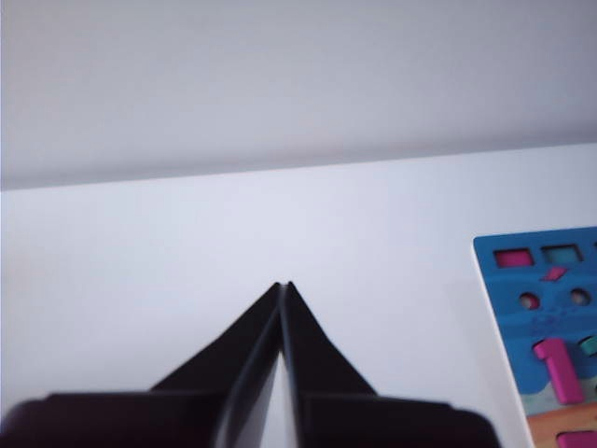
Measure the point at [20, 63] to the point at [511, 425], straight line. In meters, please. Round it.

about 0.54 m

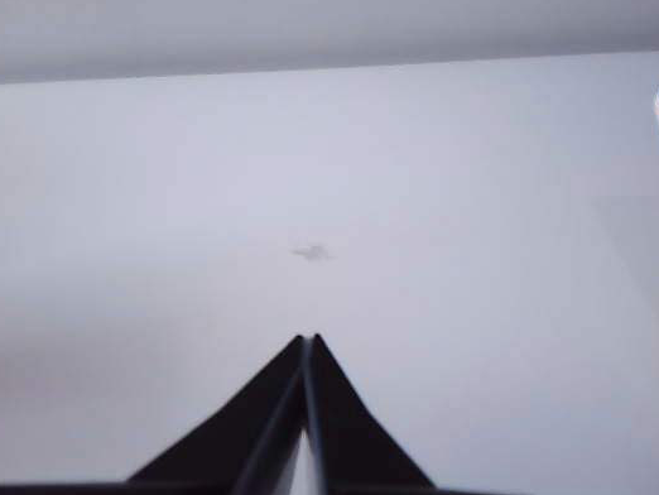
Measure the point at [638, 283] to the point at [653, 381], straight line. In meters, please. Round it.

about 0.06 m

